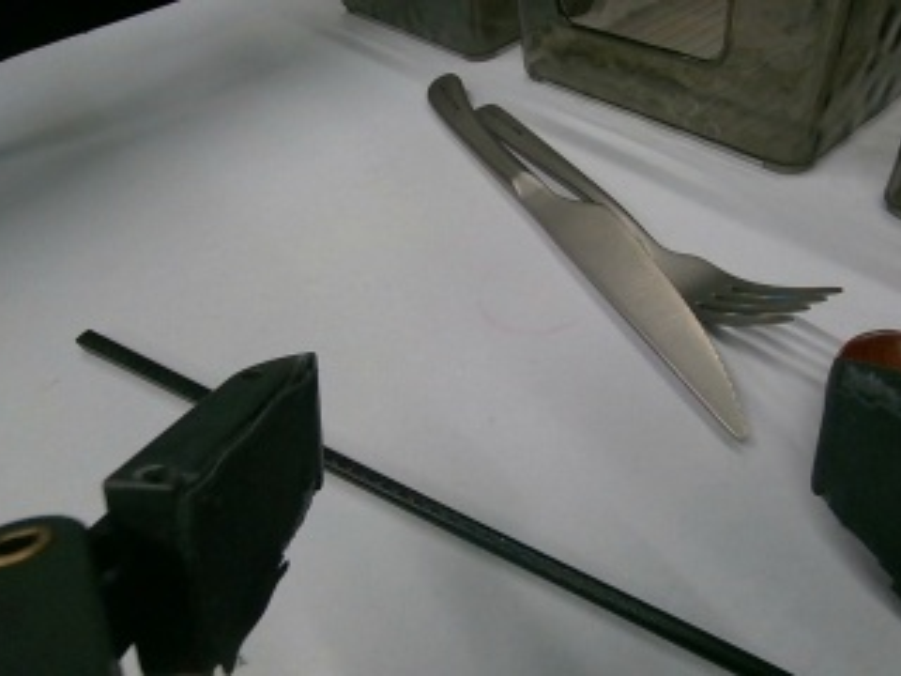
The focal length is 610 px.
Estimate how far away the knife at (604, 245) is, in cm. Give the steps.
True size ≈ 1.9 cm
Edges: (581, 267), (623, 229)
Size in pixels = √((623 − 581)² + (267 − 229)²) = 57 px
Depth = focal length × true size ÷ size in pixels = 610 × 1.9 ÷ 57 = 20.3 cm
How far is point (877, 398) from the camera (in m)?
0.08
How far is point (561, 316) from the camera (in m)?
0.19
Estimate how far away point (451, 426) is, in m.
0.17
